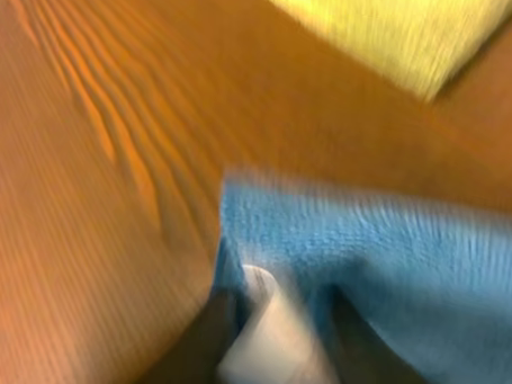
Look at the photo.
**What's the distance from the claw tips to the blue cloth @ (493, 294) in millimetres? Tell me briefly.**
roughly 83 mm

